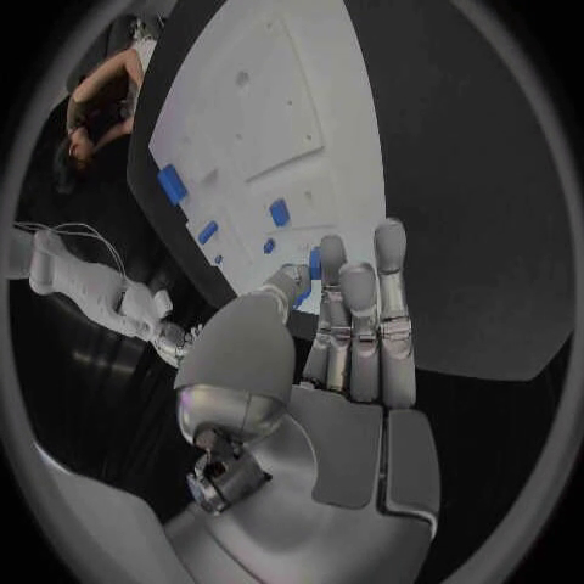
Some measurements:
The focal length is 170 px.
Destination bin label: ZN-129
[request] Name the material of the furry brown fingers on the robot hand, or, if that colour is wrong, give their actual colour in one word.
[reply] Grey
[request] Work out how far the spot at pixel [243, 122] is from the camera's viewpoint.
[reply] roughly 5.2 in
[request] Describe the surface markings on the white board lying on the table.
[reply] A few small holes
[request] between the spot at pixel [166, 201] and the spot at pixel [203, 280] which is further from camera
[reply] the spot at pixel [203, 280]
[request] which one closer to camera, the spot at pixel [263, 240] or the spot at pixel [198, 252]?
[reply] the spot at pixel [263, 240]
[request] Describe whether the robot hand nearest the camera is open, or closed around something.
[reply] Partly closed, pinching a blue piece
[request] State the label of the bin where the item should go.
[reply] ZN-129
[request] Which of the spot at pixel [437, 309] and the board near [304, 110] is the camera farther from?
[reply] the spot at pixel [437, 309]
